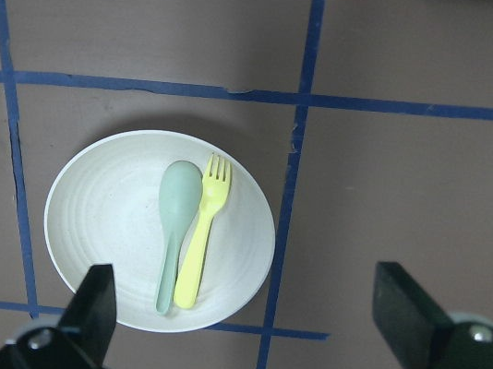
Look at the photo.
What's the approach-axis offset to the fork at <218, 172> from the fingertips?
8.2 inches
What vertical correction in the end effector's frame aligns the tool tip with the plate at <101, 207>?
Down 1.7 inches
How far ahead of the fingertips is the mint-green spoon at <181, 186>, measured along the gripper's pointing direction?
8.0 inches
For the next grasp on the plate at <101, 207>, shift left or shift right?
Left
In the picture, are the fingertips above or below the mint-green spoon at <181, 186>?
Below
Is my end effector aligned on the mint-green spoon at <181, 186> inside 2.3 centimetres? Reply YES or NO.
NO
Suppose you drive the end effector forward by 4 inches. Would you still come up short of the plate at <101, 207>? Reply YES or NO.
YES
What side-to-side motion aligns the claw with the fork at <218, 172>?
Left 0.4 inches
